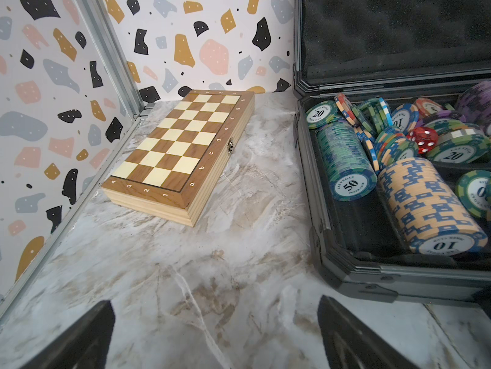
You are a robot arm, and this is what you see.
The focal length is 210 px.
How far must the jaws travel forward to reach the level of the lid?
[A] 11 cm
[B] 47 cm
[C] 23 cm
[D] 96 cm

C

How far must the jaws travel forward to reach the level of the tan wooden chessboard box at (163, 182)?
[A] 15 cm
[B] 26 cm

A

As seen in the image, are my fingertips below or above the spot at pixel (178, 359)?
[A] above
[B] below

A

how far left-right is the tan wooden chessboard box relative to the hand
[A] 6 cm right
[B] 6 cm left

B

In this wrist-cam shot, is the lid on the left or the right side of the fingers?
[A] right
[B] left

A

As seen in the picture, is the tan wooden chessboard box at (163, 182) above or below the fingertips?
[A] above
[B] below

A

